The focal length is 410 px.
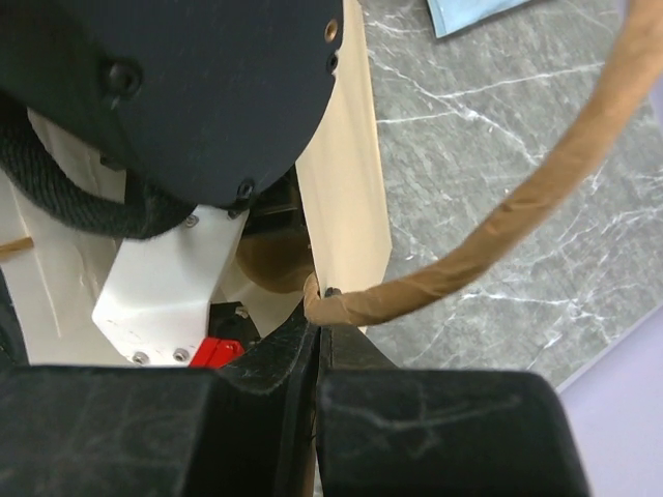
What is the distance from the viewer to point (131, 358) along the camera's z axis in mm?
168

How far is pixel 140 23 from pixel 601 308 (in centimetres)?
64.0

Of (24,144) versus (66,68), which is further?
(24,144)

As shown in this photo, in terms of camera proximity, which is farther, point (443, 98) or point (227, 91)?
point (443, 98)

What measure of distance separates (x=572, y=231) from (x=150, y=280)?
535mm

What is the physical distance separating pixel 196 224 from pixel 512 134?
448mm

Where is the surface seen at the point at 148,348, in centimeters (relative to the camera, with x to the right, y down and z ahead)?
(-7.6, 4.1, 16.2)

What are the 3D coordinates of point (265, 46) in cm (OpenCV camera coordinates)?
(-1.3, -3.4, 7.0)

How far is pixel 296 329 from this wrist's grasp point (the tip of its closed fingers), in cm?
4.7

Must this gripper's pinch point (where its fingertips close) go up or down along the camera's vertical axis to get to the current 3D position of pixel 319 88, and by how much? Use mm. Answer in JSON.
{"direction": "up", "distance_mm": 52}

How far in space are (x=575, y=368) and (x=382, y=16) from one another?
19.97 inches

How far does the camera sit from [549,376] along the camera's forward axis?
531 mm

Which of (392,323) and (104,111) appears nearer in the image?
(104,111)

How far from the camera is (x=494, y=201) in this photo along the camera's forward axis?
496 millimetres

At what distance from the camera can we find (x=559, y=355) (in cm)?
53.5

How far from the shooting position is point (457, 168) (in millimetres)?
481

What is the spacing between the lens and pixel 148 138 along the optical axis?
63mm

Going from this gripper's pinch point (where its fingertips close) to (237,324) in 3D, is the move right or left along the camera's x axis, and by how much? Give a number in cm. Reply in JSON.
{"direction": "left", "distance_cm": 3.6}

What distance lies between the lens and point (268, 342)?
0.094 m

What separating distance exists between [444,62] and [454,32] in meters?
0.038

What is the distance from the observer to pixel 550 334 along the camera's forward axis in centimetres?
52.9

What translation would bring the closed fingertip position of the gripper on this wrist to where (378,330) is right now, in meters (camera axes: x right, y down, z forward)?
(0.050, 0.077, 0.311)

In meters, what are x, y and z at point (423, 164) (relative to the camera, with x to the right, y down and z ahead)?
(0.096, -0.094, 0.468)

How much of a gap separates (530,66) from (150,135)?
0.558 metres

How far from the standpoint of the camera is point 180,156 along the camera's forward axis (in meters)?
0.069

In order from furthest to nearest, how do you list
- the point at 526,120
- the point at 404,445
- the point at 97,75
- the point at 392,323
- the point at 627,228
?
the point at 627,228 → the point at 526,120 → the point at 392,323 → the point at 97,75 → the point at 404,445

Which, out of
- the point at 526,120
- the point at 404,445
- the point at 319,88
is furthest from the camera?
the point at 526,120
